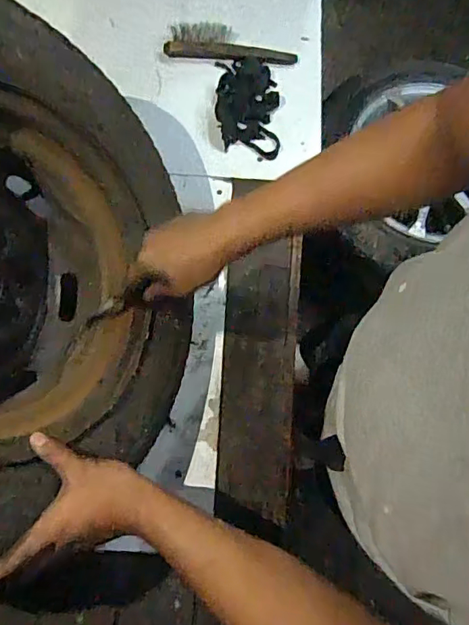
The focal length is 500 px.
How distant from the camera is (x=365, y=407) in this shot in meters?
0.395

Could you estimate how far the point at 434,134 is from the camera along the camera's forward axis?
391mm

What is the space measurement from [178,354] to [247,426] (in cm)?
15.2

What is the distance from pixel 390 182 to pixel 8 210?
0.392m

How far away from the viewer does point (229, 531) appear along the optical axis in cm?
41.6

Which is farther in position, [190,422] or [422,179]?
[190,422]

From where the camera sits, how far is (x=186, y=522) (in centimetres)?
41.7

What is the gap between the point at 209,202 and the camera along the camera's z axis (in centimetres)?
75.9

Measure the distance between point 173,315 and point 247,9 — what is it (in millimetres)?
529

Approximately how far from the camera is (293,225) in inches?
17.22

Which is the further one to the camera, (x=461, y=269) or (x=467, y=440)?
(x=461, y=269)

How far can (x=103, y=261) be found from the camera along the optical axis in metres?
0.596

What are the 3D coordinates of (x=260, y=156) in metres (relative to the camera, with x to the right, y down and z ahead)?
(0.040, -0.239, 0.767)

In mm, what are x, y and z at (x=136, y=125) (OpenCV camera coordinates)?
(-111, -214, 574)

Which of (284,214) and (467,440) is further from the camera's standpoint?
(284,214)

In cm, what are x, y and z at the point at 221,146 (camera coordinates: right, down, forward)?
(-1.9, -25.3, 76.6)

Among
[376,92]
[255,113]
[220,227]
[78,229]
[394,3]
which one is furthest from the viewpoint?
[394,3]

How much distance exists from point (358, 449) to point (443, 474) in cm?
14.1

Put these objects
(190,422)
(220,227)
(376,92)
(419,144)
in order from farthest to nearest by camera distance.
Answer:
(376,92), (190,422), (220,227), (419,144)

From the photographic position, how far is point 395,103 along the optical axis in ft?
3.732

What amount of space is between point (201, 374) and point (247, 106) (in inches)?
16.40

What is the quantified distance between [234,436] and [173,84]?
0.541 metres

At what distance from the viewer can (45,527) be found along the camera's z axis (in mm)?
407
